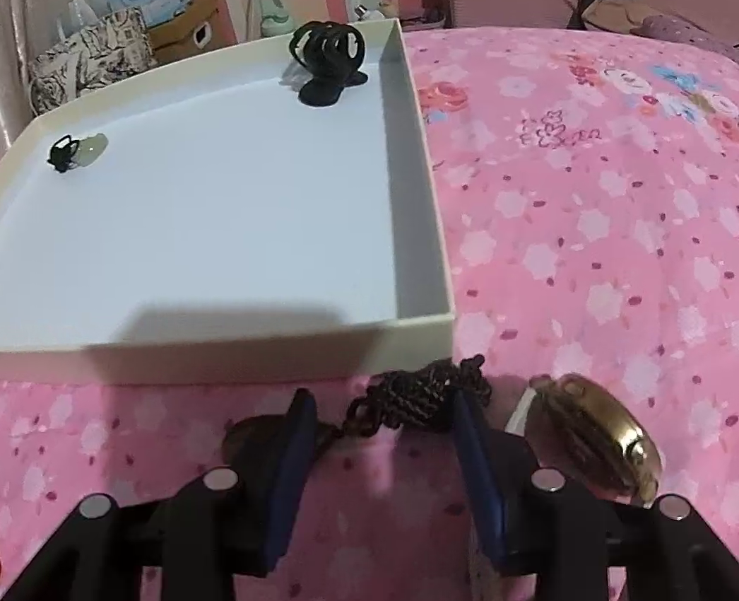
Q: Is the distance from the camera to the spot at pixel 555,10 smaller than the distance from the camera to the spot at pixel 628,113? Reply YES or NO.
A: NO
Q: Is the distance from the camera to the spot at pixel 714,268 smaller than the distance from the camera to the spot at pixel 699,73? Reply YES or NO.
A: YES
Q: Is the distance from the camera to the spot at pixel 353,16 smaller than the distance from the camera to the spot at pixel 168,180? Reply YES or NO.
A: NO
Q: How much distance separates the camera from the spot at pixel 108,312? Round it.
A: 7 inches
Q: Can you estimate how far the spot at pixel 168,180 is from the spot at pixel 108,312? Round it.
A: 4 inches
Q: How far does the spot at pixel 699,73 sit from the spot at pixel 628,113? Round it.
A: 6 inches
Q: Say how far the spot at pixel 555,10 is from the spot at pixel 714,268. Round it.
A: 37 inches
